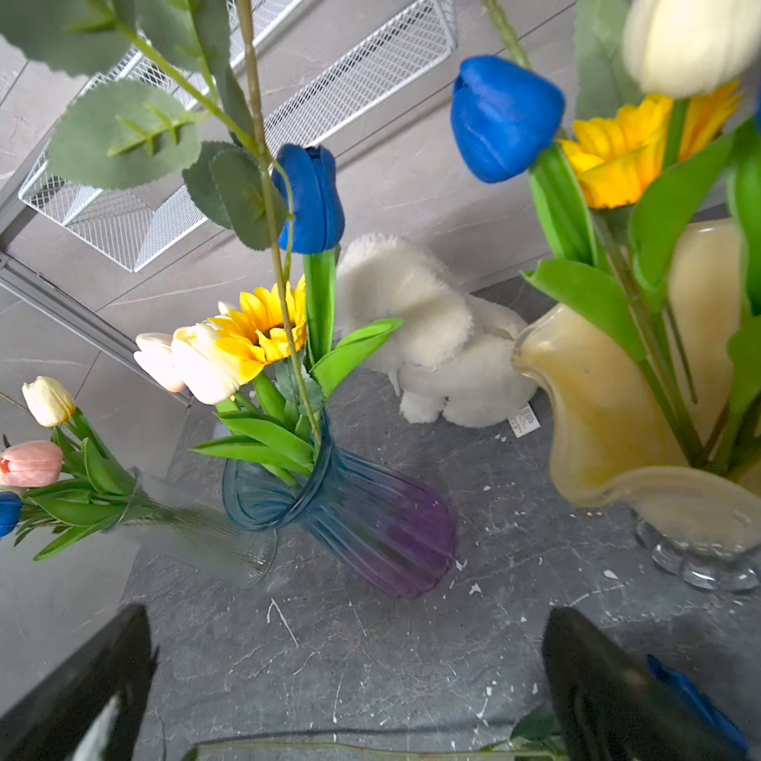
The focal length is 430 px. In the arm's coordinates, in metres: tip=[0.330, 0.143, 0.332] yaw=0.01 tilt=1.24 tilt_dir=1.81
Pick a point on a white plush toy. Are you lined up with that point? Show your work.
White plush toy: pixel (443, 357)
Where the gripper would land if it went straight down: (607, 727)
Gap right in the image ≈ -0.024 m
Gap up in the image ≈ 0.213 m
Image right, in the arm's axes = (cos(yaw), sin(yaw)) = (cos(0.01), sin(0.01)) = (1.000, 0.010)
Image up, in the arm's axes = (-sin(yaw), cos(yaw)) = (-0.010, 1.000)
Move = gap right · image right + gap up · image up = -0.024 · (1.000, 0.010) + 0.213 · (-0.010, 1.000) = (-0.026, 0.213) m
Goal = tip + move = (0.330, 0.143) + (-0.026, 0.213) = (0.304, 0.356) m
Distance to move = √((-0.026)² + 0.213²) = 0.215 m
Lined up (within 0.02 m)? 0.215 ≥ 0.02, so no
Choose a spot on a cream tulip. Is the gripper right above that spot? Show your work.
Cream tulip: pixel (692, 43)
Where the gripper would land if it went straight down: (607, 727)
Gap right in the image ≈ 0.110 m
Gap up in the image ≈ 0.108 m
Image right, in the arm's axes = (cos(yaw), sin(yaw)) = (cos(0.01), sin(0.01)) = (1.000, 0.010)
Image up, in the arm's axes = (-sin(yaw), cos(yaw)) = (-0.010, 1.000)
Move = gap right · image right + gap up · image up = 0.110 · (1.000, 0.010) + 0.108 · (-0.010, 1.000) = (0.109, 0.109) m
Goal = tip + move = (0.330, 0.143) + (0.109, 0.109) = (0.439, 0.252) m
Distance to move = √(0.109² + 0.109²) = 0.154 m
Lined up (within 0.02 m)? 0.154 ≥ 0.02, so no
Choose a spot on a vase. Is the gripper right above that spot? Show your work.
Vase: pixel (375, 516)
Where the gripper would land if it went straight down: (607, 727)
Gap right in the image ≈ -0.110 m
Gap up in the image ≈ 0.121 m
Image right, in the arm's axes = (cos(yaw), sin(yaw)) = (cos(0.01), sin(0.01)) = (1.000, 0.010)
Image up, in the arm's axes = (-sin(yaw), cos(yaw)) = (-0.010, 1.000)
Move = gap right · image right + gap up · image up = -0.110 · (1.000, 0.010) + 0.121 · (-0.010, 1.000) = (-0.111, 0.120) m
Goal = tip + move = (0.330, 0.143) + (-0.111, 0.120) = (0.219, 0.263) m
Distance to move = √((-0.111)² + 0.120²) = 0.163 m
Lined up (within 0.02 m)? 0.163 ≥ 0.02, so no
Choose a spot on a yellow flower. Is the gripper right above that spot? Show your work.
Yellow flower: pixel (616, 154)
Where the gripper would land if it went straight down: (607, 727)
Gap right in the image ≈ 0.102 m
Gap up in the image ≈ 0.152 m
Image right, in the arm's axes = (cos(yaw), sin(yaw)) = (cos(0.01), sin(0.01)) = (1.000, 0.010)
Image up, in the arm's axes = (-sin(yaw), cos(yaw)) = (-0.010, 1.000)
Move = gap right · image right + gap up · image up = 0.102 · (1.000, 0.010) + 0.152 · (-0.010, 1.000) = (0.100, 0.153) m
Goal = tip + move = (0.330, 0.143) + (0.100, 0.153) = (0.430, 0.296) m
Distance to move = √(0.100² + 0.153²) = 0.183 m
Lined up (within 0.02 m)? 0.183 ≥ 0.02, so no
